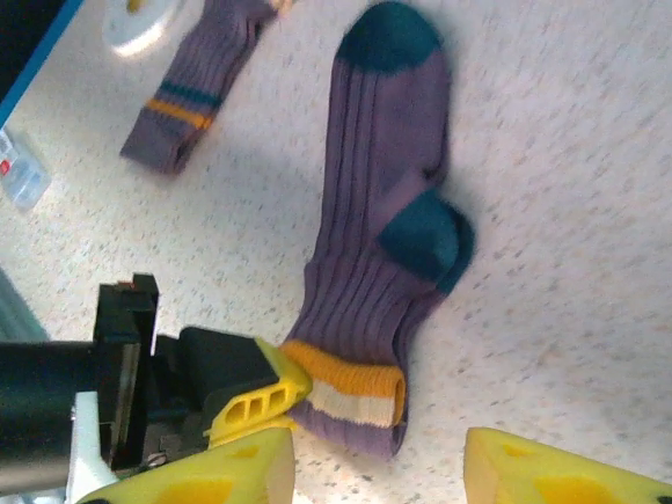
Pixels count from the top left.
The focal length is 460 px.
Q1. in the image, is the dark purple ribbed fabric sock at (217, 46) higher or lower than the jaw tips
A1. Higher

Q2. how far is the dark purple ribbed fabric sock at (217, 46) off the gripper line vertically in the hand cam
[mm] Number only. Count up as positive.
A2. 83

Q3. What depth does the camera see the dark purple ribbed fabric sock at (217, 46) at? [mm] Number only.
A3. 375

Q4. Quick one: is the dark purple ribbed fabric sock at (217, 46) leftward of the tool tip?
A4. Yes

